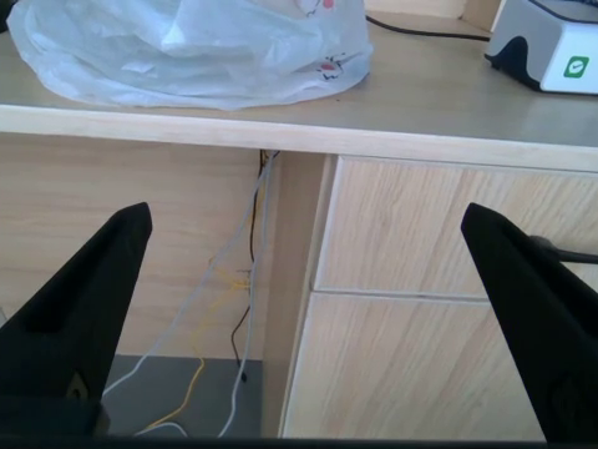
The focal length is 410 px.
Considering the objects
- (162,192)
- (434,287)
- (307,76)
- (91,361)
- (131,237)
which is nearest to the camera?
(91,361)

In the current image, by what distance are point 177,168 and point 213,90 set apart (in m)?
0.59

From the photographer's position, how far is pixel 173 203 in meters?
0.87

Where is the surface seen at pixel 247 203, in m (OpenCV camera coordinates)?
(-0.113, -0.042, 0.871)

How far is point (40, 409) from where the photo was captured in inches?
2.32

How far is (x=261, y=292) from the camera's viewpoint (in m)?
1.01

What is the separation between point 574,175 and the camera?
0.30 m

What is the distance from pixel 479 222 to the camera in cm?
12.5

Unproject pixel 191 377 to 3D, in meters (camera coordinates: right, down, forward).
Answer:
(-0.311, 0.439, 1.133)

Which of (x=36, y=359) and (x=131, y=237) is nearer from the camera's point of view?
(x=36, y=359)

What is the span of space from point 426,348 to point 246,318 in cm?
74.2

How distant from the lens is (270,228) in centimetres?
89.7

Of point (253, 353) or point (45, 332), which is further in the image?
point (253, 353)

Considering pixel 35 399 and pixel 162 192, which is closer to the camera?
pixel 35 399

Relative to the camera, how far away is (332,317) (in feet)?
1.27

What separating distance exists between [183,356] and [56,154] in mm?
681

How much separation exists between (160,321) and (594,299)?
1134 mm

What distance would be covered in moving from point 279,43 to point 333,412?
41.1cm

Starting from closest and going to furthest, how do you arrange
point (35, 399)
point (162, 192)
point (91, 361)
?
1. point (35, 399)
2. point (91, 361)
3. point (162, 192)

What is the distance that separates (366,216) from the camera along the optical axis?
322 mm

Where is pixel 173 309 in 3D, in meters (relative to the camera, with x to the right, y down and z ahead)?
(-0.339, 0.232, 1.070)

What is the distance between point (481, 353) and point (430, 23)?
475mm

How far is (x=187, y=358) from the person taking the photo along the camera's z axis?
1170 mm
